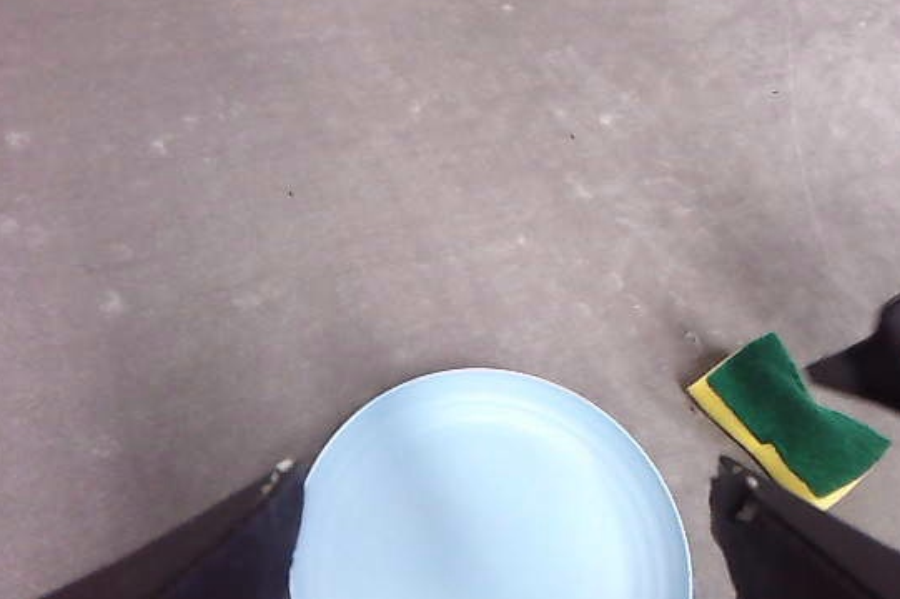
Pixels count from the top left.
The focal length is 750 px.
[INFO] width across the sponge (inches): 2.2
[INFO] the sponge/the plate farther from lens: sponge
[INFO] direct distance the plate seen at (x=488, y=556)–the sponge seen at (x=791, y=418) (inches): 8.0
